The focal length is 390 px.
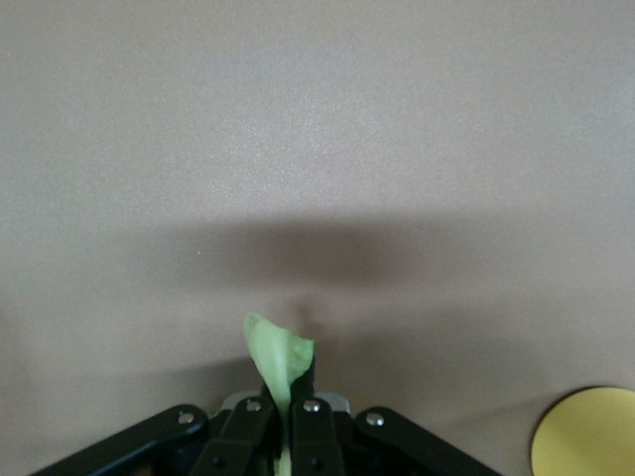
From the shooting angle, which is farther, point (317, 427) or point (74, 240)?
point (74, 240)

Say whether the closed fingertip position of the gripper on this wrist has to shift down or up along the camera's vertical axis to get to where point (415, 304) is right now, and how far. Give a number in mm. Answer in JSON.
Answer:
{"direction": "up", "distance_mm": 32}

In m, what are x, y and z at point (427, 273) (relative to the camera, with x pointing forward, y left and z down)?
(0.163, -0.046, 0.014)

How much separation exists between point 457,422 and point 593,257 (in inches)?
3.66

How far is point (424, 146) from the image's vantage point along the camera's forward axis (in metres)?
0.158

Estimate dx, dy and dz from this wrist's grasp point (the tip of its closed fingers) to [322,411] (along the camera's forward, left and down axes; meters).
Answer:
(-0.048, -0.012, -0.008)

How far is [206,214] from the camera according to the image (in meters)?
0.162

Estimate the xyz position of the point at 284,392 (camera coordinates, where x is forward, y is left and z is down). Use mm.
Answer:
(126, 12, 50)

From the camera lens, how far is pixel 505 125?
0.516 feet

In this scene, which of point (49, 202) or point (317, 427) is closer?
point (317, 427)

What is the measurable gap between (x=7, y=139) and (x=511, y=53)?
0.695ft

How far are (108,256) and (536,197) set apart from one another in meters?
0.183

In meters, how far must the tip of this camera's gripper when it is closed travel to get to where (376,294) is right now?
0.051

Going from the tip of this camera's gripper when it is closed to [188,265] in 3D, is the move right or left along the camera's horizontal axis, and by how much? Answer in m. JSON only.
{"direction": "left", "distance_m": 0.046}

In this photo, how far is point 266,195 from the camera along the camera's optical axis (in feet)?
0.528

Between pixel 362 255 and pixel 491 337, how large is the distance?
67mm

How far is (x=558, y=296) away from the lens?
16.4 centimetres

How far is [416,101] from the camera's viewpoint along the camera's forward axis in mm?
157

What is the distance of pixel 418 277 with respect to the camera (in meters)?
0.164

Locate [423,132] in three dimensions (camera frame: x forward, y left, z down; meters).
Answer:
(0.158, -0.043, -0.044)

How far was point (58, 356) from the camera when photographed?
0.553 ft

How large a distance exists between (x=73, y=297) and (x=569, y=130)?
22.2cm

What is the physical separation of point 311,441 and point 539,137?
145 millimetres

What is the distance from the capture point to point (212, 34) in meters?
0.155
